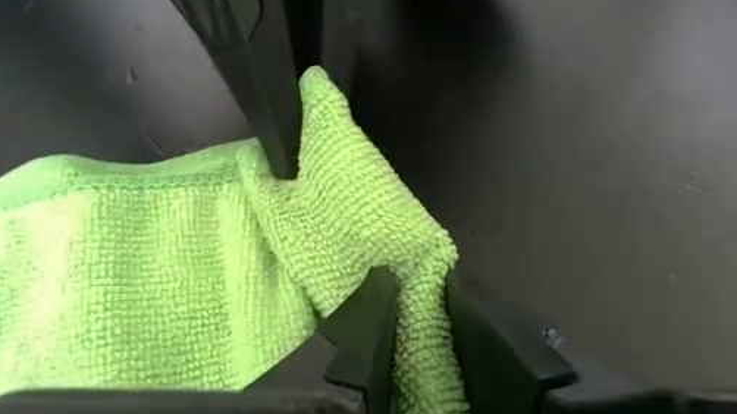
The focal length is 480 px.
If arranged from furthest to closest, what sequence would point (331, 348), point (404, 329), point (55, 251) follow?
point (55, 251)
point (404, 329)
point (331, 348)

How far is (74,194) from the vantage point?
143 mm

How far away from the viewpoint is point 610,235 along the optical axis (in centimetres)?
14.1

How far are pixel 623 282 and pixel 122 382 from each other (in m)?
0.139

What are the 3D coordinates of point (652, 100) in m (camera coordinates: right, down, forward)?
(0.101, -0.038, 0.167)

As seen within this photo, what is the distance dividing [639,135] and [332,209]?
0.110 meters

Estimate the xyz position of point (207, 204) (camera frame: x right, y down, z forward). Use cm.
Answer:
(-5.0, -0.1, 14.8)

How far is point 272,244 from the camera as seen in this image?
13.3 cm

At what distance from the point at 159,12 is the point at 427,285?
0.574 feet

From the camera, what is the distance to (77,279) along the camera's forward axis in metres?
0.133

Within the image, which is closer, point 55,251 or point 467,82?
point 55,251

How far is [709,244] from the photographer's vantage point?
13.7cm

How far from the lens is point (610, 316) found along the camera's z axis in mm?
129

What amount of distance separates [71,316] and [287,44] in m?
0.093

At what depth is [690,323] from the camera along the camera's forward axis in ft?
0.413

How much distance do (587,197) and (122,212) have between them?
0.469 feet

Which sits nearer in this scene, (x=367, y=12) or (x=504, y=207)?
(x=504, y=207)

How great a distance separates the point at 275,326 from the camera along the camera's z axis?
12.5 centimetres

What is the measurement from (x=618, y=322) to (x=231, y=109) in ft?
0.468

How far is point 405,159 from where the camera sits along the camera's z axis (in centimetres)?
16.0

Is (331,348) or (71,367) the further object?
(71,367)

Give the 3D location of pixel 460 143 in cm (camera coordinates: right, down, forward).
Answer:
(3.1, -2.2, 16.3)

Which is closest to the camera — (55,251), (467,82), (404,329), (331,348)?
(331,348)
